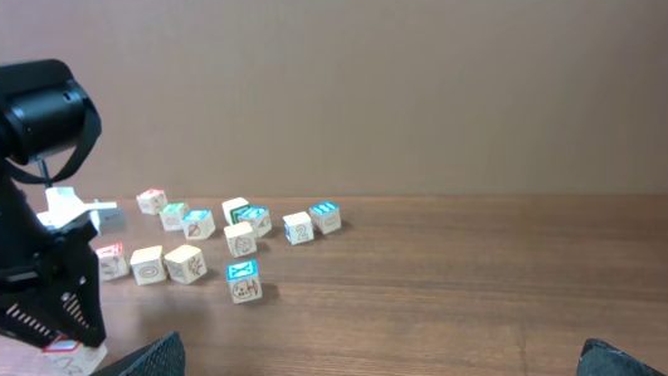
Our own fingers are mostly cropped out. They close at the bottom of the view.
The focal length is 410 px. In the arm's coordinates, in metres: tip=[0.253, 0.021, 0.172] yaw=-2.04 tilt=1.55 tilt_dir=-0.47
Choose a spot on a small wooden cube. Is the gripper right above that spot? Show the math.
Small wooden cube: at (185, 262)
Going straight down, the gripper lands: below the picture
Offset right in the picture ≈ -0.227 m
Offset up in the picture ≈ 0.306 m
Picture right, in the arm's axes = (cos(yaw), sin(yaw)) = (cos(-2.04), sin(-2.04)) = (-0.452, -0.892)
Picture up, in the arm's axes = (-sin(yaw), cos(yaw)) = (0.892, -0.452)
Move = offset right × picture right + offset up × picture up = -0.227 × (-0.452, -0.892) + 0.306 × (0.892, -0.452) = (0.376, 0.064) m
New position = tip + move = (0.253, 0.021) + (0.376, 0.064) = (0.629, 0.085) m
Length of the move = √(0.376² + 0.064²) = 0.381 m
Lined up (within 0.02 m)? 0.381 ≥ 0.02, so no
